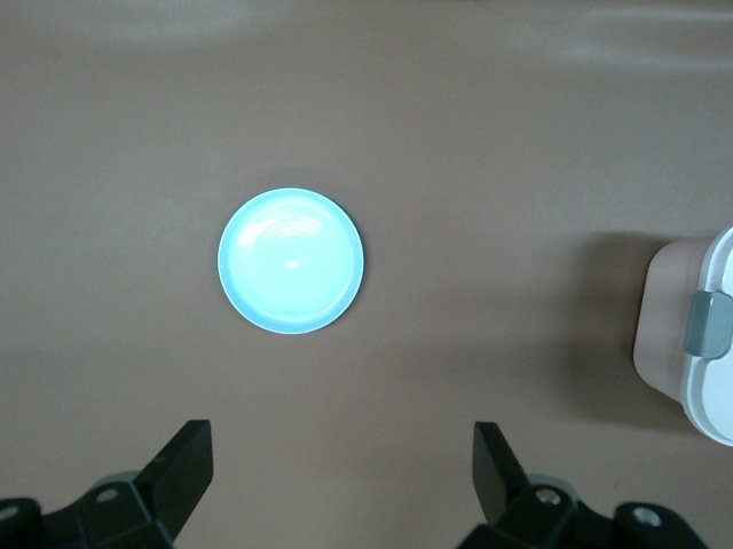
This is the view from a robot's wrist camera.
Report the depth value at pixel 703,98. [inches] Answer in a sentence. It's 22.3 in away.
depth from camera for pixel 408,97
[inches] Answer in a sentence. Pixel 408,97 sits about 22.4 in away.
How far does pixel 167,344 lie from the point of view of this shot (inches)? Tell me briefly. Somewhere near 23.2 in.
